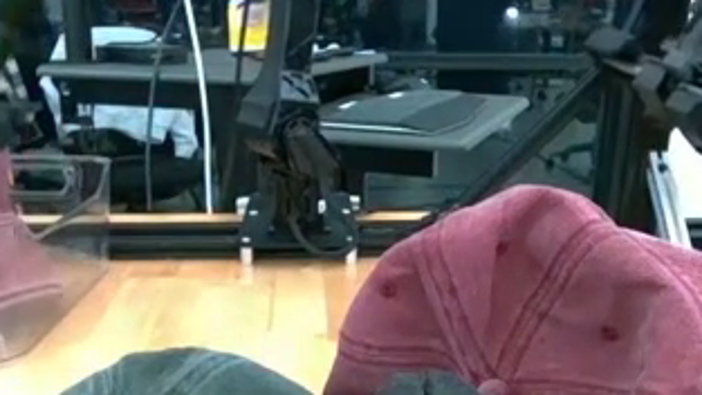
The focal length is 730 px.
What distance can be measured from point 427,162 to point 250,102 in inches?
18.56

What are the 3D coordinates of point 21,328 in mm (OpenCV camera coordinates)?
(-250, 99, 543)

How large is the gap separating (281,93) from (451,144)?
1.473 feet

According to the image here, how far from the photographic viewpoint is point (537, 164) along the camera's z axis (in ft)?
2.61

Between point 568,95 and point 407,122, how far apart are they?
47.0cm

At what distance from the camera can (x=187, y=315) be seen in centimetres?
61.8

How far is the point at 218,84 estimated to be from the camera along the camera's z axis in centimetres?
118.6

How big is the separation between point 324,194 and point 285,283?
0.10 m

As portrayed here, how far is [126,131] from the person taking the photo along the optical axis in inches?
52.25

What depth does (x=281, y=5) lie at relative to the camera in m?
0.70

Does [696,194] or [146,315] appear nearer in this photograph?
[146,315]

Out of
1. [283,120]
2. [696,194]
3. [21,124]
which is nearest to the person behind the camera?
[21,124]

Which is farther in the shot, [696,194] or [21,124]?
[696,194]

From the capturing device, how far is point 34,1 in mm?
563

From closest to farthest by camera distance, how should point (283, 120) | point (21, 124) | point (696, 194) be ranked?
point (21, 124), point (283, 120), point (696, 194)

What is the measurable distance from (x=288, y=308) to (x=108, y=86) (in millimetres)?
825

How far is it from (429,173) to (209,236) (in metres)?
0.45

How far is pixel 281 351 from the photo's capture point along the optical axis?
21.64 inches

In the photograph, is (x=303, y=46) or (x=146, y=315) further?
(x=303, y=46)

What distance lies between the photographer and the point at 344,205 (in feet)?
2.51

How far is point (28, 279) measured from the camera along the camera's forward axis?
0.55 meters

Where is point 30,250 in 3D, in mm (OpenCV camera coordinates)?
(-245, 41, 553)

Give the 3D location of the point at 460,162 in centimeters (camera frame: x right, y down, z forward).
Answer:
(16.6, -5.1, 110.9)
